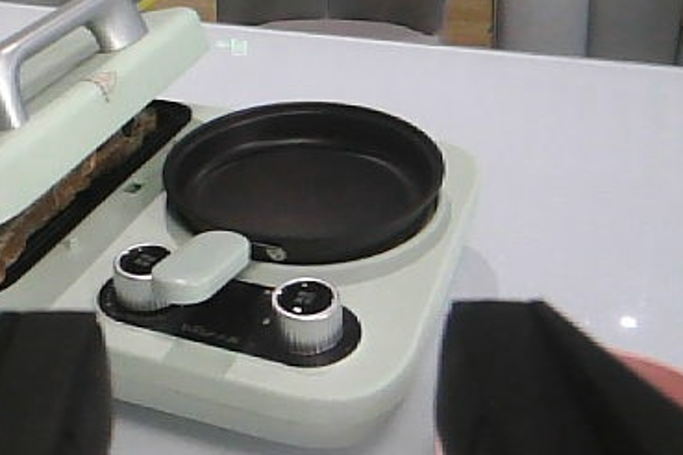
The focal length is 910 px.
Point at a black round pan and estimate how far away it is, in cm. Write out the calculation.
Position in the image: (324, 182)
Endpoints: (165, 183), (441, 183)
Apparent size = 441 - 165 = 276 px
Real size ~ 15.7 cm
Distance = focal length * real size / apparent size = 910 * 15.7 / 276 = 51.8 cm
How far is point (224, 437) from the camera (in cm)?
44.7
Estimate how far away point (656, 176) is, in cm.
65.9
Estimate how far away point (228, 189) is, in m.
0.551
